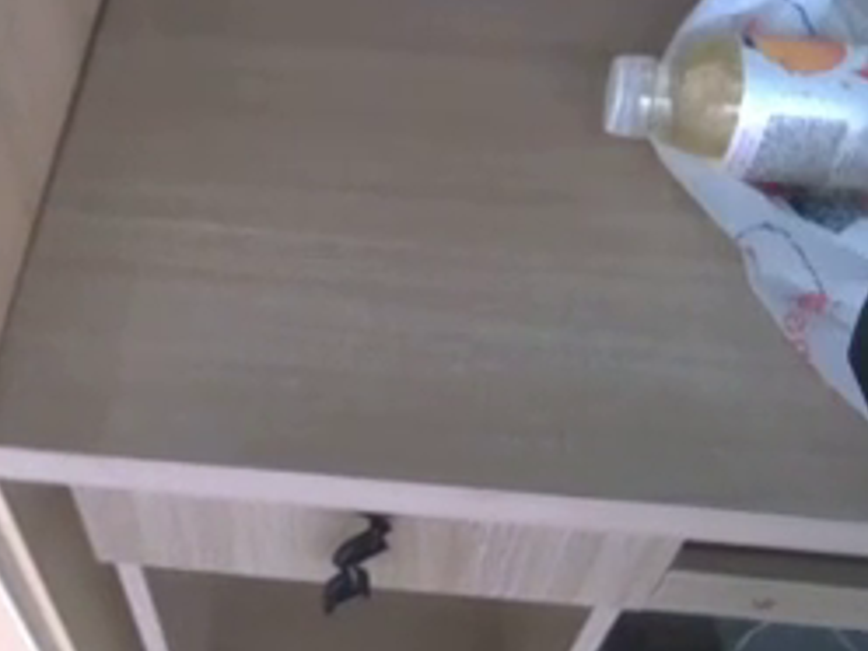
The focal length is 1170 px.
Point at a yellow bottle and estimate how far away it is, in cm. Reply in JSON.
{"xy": [817, 113], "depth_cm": 54.1}
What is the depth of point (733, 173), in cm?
56.5
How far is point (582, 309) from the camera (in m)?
0.55
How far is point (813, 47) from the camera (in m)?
0.56
